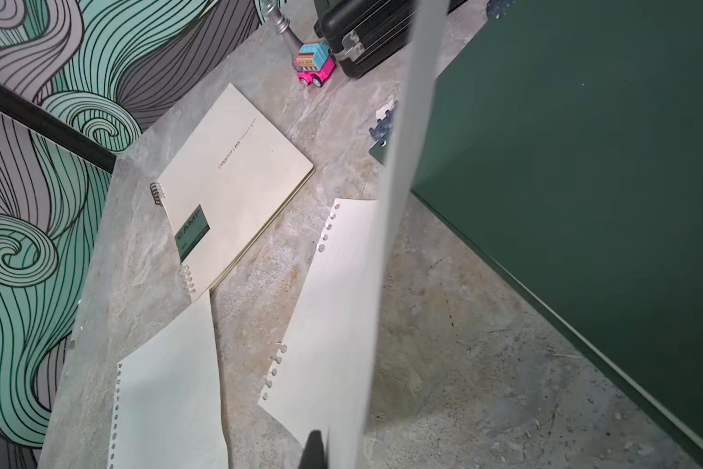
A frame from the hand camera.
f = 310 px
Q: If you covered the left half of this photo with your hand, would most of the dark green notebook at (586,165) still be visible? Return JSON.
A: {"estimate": "yes"}
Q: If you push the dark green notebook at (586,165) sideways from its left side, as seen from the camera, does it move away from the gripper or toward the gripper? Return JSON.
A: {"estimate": "away from the gripper"}
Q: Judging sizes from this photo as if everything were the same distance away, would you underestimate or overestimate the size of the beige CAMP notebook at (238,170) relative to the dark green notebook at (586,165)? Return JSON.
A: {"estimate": "underestimate"}
